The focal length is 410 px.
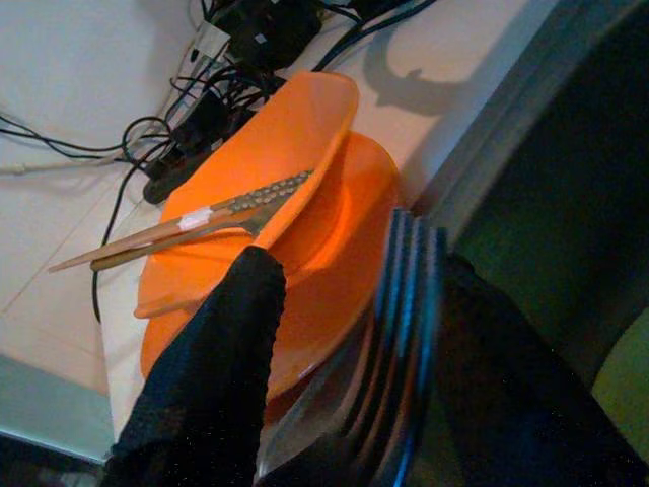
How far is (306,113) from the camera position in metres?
0.287

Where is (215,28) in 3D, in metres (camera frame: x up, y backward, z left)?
(0.298, -0.589, 0.152)

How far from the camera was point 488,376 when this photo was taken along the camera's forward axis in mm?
69

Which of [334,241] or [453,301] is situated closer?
[453,301]

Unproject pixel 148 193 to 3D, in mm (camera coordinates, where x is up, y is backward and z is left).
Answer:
(62, -599, 252)

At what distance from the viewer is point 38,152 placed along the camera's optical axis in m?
0.630

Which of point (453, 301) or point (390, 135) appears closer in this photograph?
point (453, 301)

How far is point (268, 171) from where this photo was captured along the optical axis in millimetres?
319

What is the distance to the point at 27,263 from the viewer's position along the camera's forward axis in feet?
2.215

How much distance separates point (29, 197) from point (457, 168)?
0.680 meters

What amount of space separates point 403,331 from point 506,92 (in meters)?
0.204

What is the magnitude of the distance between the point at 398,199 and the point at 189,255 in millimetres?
160

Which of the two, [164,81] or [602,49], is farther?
[164,81]

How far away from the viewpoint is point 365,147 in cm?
27.5

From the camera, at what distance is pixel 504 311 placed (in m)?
0.075

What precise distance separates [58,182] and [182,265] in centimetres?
49.9

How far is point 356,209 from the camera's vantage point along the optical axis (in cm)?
24.7
